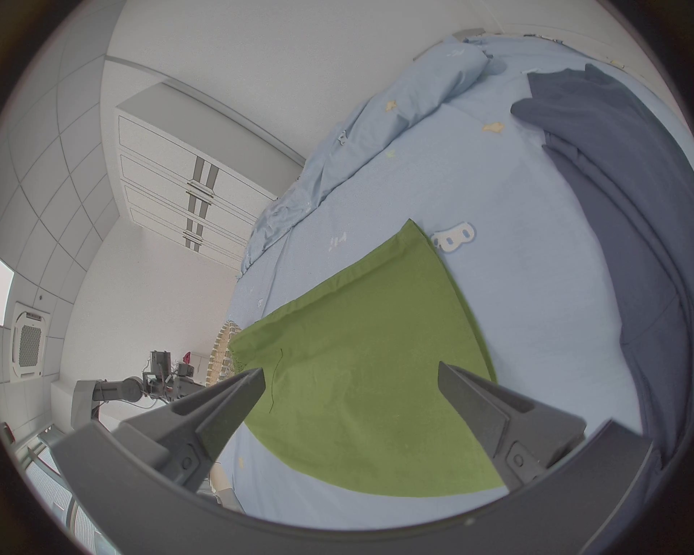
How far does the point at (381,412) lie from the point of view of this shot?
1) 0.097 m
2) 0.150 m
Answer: 2
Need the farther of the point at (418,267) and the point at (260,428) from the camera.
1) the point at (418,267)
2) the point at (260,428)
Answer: 2
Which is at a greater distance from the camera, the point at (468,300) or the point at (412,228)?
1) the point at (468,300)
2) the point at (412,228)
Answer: 2
